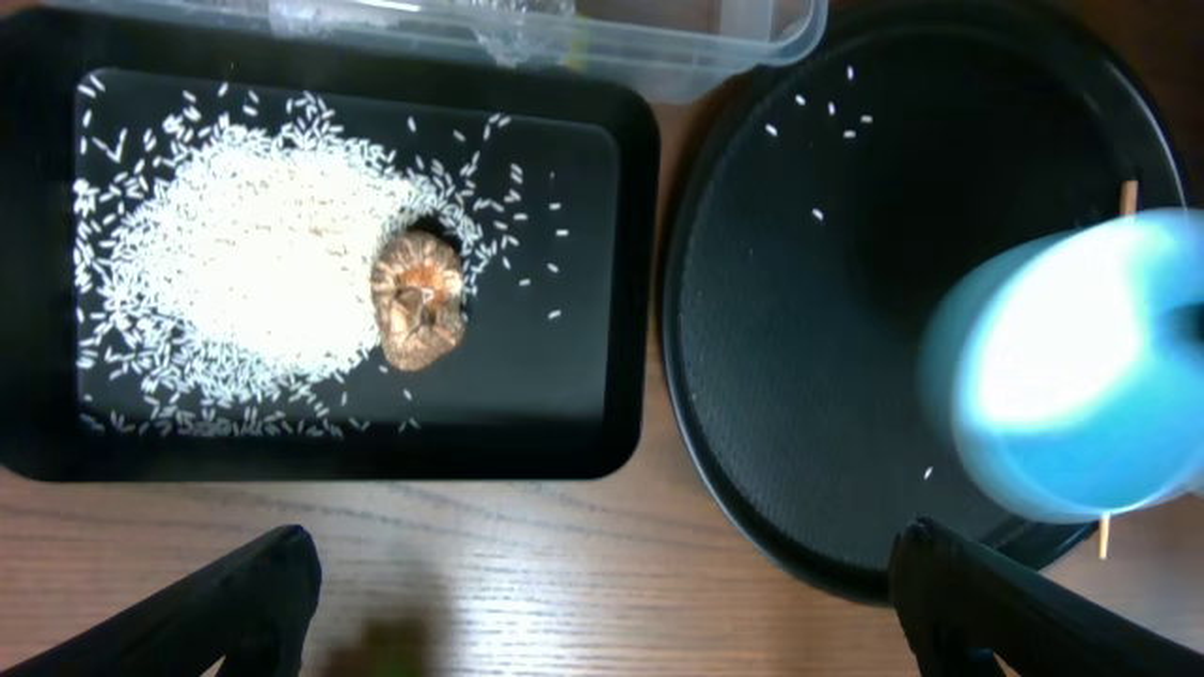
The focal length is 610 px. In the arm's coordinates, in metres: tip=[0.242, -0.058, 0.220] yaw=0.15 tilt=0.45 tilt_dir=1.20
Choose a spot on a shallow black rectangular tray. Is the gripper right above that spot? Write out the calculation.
Shallow black rectangular tray: pixel (529, 401)
Going straight down, the gripper lands at: (502, 373)
Error right in the picture ≈ 0.014 m
Error up in the picture ≈ -0.015 m
Picture right, in the arm's axes = (cos(yaw), sin(yaw)) = (cos(0.15), sin(0.15)) = (0.989, 0.149)
Picture up, in the arm's axes = (-sin(yaw), cos(yaw)) = (-0.149, 0.989)
Move = error right × picture right + error up × picture up = 0.014 × (0.989, 0.149) + (-0.015) × (-0.149, 0.989) = (0.016, -0.013) m
Goal = tip + move = (0.242, -0.058) + (0.016, -0.013) = (0.258, -0.071) m
Length of the move = √(0.016² + (-0.013)²) = 0.021 m
Lined up (within 0.02 m)? 0.021 ≥ 0.02, so no
